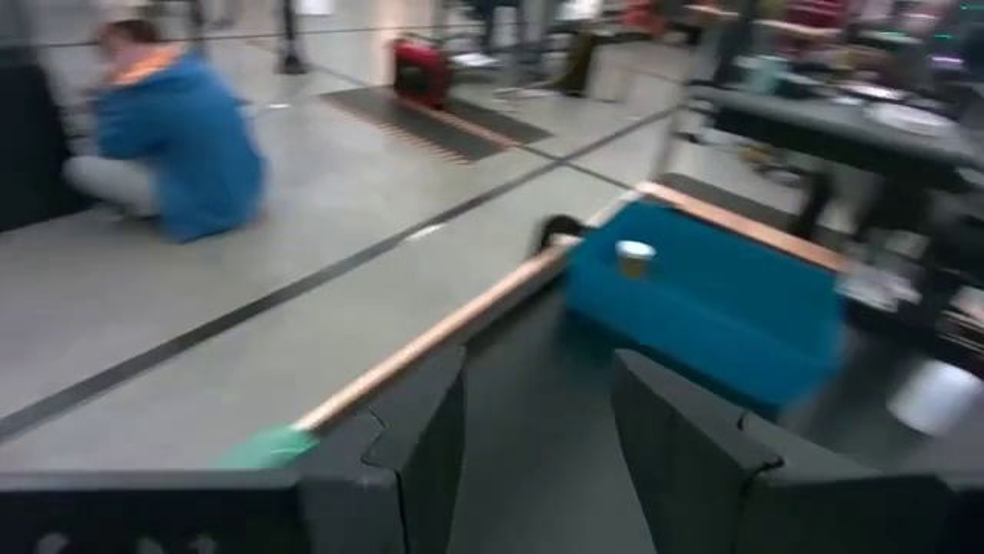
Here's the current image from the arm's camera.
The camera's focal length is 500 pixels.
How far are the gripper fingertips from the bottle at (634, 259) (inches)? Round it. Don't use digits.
Eighteen inches
